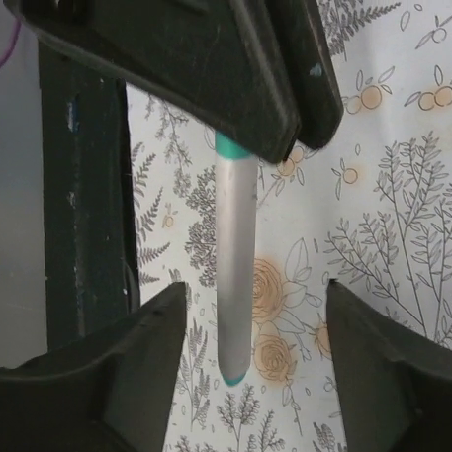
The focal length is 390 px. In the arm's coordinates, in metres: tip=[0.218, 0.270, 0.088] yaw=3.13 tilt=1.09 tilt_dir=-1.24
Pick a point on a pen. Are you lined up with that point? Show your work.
Pen: pixel (236, 165)
Where the gripper would land if lowered vertically: (333, 289)
Gap right in the image ≈ 0.022 m (as if seen from straight overhead; perspective puts the point's pixel left of the landing spot)
Gap up in the image ≈ 0.034 m
Image right, in the arm's axes = (cos(yaw), sin(yaw)) = (cos(3.13), sin(3.13)) = (-1.000, 0.012)
Image up, in the arm's axes = (-sin(yaw), cos(yaw)) = (-0.012, -1.000)
Move = gap right * image right + gap up * image up = 0.022 * (-1.000, 0.012) + 0.034 * (-0.012, -1.000) = (-0.022, -0.034) m
Target = tip + move = (0.218, 0.270) + (-0.022, -0.034) = (0.196, 0.236) m
Length of the move = sqrt((-0.022)^2 + (-0.034)^2) = 0.040 m
Lined up (within 0.02 m)? 0.040 >= 0.02, so no
